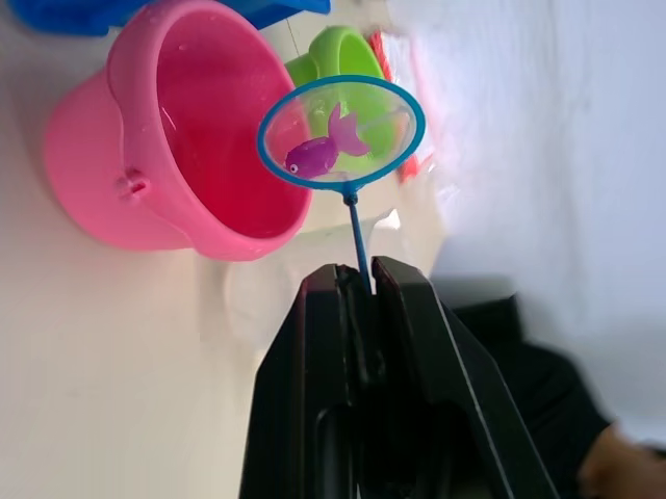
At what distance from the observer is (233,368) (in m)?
0.289

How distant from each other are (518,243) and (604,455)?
50.6 cm

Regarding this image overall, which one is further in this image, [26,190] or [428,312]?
[26,190]

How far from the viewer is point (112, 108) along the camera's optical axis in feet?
0.500

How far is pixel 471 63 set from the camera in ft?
2.306

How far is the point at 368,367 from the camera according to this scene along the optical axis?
0.210 ft

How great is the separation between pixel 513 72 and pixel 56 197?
2.339ft

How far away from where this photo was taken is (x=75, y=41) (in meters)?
0.209

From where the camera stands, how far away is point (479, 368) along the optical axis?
0.061 meters

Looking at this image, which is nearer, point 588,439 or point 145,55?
point 145,55

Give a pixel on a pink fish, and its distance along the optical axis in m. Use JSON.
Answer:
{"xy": [324, 149], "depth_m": 0.178}

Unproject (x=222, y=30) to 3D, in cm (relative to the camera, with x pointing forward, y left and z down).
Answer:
(18.6, 5.1, -9.9)

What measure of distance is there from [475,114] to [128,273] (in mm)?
689

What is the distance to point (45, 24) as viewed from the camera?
0.196m

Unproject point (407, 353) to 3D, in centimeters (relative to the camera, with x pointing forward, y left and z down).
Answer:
(6.1, -1.1, 1.6)

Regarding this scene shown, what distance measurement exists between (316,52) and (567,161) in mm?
621

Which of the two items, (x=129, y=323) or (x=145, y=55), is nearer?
(x=145, y=55)

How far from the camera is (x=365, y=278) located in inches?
3.44

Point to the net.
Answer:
(340, 131)
